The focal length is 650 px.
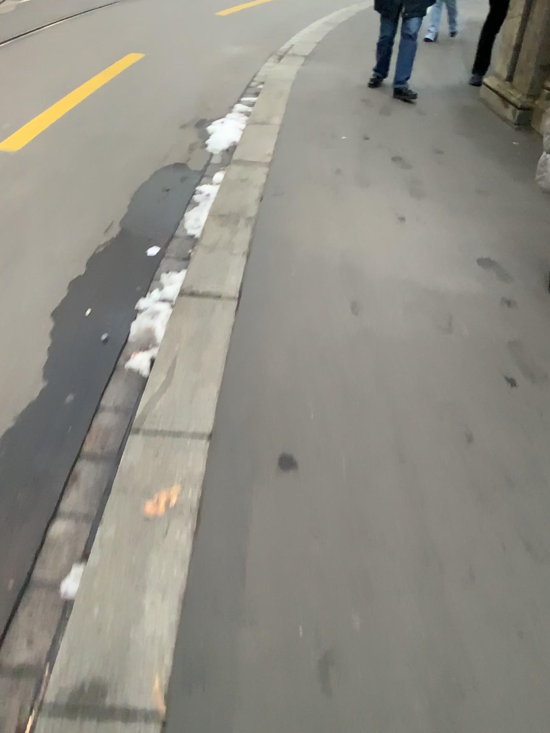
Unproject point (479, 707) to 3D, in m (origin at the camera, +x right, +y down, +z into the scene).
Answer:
(0.41, 0.68, 1.32)

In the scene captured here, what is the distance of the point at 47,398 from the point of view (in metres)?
2.14

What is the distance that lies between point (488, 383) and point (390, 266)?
0.84m

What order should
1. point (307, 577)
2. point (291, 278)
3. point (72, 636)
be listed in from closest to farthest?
point (72, 636) < point (307, 577) < point (291, 278)

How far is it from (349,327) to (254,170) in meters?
1.68

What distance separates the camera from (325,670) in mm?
1364

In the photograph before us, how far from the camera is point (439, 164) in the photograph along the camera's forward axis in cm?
396

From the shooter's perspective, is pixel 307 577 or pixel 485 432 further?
pixel 485 432

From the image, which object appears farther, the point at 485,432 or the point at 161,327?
the point at 161,327

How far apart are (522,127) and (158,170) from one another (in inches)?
103

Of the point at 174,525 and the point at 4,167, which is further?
the point at 4,167

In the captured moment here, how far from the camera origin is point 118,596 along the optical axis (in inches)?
58.4

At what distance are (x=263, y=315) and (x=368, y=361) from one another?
457 millimetres

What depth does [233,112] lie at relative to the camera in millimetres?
4828

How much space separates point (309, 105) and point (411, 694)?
4408 millimetres

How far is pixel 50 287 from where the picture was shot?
272 cm

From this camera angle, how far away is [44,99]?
4894 mm

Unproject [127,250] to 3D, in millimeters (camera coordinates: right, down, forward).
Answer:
(-694, -546, 3049)

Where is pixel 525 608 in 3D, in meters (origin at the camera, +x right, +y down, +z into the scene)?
(0.57, 0.55, 1.51)

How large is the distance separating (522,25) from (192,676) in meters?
4.70

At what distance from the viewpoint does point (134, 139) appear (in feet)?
14.3

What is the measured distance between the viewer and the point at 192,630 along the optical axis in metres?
1.42

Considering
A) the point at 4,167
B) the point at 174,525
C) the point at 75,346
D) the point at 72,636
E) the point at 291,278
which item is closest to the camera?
the point at 72,636
